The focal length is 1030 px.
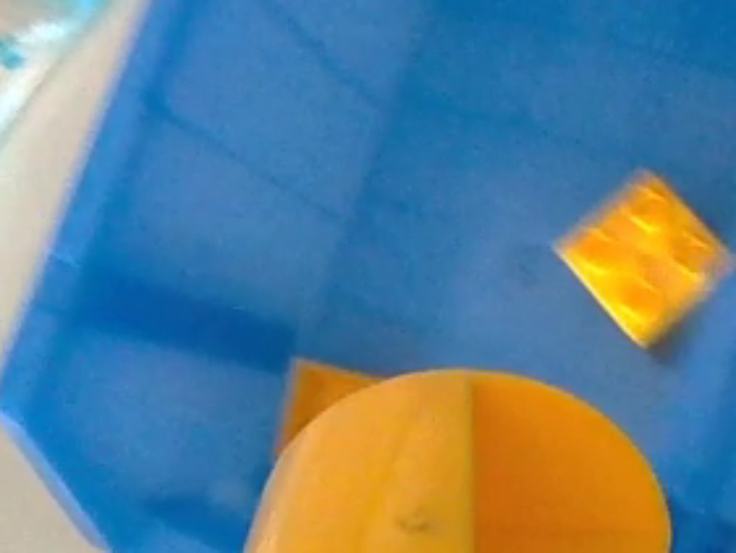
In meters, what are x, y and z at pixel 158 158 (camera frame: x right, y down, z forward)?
(-0.049, -0.028, 0.246)

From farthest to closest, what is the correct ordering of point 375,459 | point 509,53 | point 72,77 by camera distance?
point 72,77 → point 509,53 → point 375,459

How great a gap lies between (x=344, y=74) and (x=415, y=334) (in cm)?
8.0

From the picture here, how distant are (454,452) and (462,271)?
0.240 m

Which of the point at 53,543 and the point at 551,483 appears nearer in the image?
the point at 551,483

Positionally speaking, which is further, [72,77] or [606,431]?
[72,77]

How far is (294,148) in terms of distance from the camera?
0.293 metres

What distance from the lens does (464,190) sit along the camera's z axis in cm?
31.7

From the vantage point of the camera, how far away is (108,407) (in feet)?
0.844

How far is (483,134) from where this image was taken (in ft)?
1.044

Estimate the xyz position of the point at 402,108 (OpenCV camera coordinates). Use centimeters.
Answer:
(1.1, -5.3, 32.9)

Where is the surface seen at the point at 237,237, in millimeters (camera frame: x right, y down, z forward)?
(-35, -11, 282)

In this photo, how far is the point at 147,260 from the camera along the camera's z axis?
25.4cm

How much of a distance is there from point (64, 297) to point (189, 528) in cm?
8.0

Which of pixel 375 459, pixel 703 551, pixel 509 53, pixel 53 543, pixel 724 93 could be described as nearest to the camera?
pixel 375 459

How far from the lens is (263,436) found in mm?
326

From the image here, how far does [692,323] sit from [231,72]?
0.461 feet

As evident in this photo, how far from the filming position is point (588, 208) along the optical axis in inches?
11.86

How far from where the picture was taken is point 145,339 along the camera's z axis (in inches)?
10.30

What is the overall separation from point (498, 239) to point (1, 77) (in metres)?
0.203

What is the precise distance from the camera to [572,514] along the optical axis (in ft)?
0.244

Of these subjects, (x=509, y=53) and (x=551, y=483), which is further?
(x=509, y=53)
